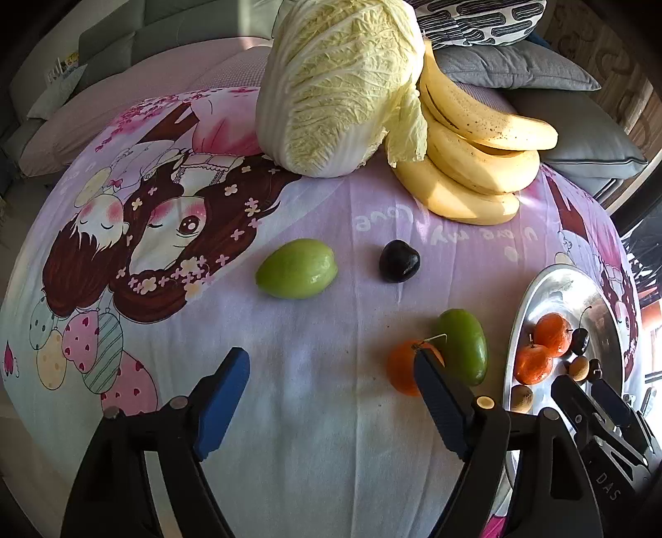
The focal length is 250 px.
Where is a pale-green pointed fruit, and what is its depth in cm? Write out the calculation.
Pixel: (296, 268)
Edges: (257, 284), (334, 257)
Apparent span = √((334 − 257)² + (284 − 257)²) = 82 px
True span ≈ 5.4 cm
Distance = focal length × true span / apparent span = 250 × 5.4 / 82 = 16.5 cm
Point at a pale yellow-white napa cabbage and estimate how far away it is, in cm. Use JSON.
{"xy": [334, 83], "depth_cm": 11.3}
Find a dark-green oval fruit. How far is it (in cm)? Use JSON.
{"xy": [466, 345], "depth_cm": 14.3}
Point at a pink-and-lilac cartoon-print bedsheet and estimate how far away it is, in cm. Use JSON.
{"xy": [315, 434], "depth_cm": 14.2}
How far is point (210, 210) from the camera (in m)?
0.199
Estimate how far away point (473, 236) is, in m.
0.209
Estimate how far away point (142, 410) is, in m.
0.134
